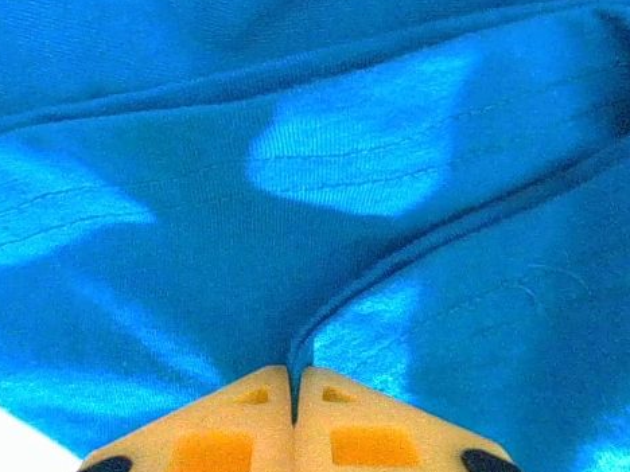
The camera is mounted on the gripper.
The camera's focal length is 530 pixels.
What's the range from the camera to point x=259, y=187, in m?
Roughly 0.098 m
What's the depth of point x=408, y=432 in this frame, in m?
Roughly 0.072 m
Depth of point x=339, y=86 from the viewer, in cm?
Roughly 9.4 cm
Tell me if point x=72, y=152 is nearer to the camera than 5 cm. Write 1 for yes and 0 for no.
0
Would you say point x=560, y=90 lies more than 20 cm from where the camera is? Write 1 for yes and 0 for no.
0
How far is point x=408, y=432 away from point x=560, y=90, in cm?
Roughly 6.6 cm
